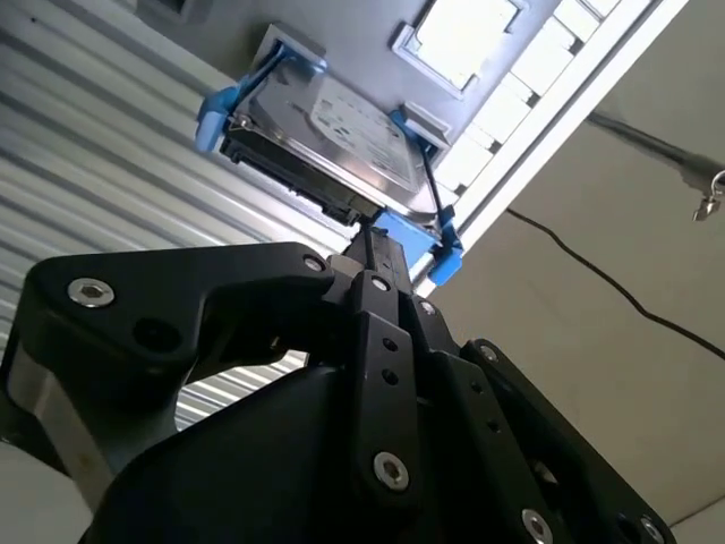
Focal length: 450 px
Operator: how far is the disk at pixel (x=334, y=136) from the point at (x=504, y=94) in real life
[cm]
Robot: About 16.6 cm apart.
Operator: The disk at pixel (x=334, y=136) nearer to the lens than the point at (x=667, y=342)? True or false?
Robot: True.
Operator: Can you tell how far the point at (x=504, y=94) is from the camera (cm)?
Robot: Maybe 30.8 cm.
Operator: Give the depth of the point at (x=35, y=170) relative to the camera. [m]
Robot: Estimated at 0.331 m.
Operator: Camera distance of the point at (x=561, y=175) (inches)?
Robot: The point at (x=561, y=175) sits about 47.6 in away.
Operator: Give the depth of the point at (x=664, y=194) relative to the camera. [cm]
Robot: It's about 124.2 cm away.
